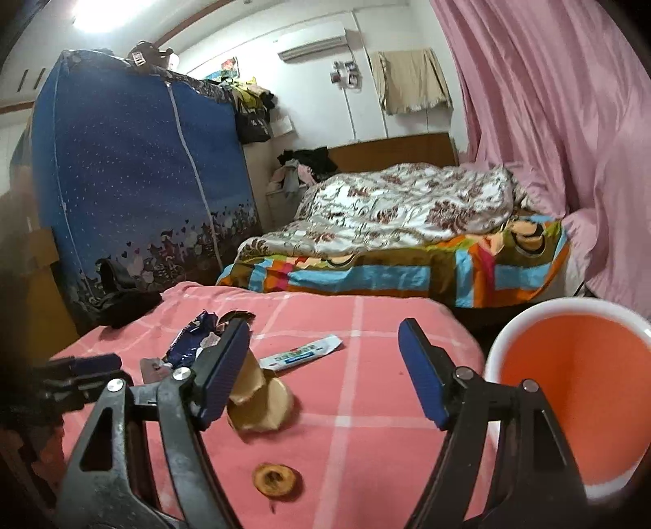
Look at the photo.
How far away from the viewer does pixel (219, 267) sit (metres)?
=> about 1.407 metres
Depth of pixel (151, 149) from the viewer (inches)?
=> about 37.4 inches
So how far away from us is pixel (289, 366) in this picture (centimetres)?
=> about 20.3 centimetres
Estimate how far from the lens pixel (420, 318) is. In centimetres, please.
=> about 26.4 centimetres
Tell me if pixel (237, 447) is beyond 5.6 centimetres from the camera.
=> yes
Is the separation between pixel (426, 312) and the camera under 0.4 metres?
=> yes
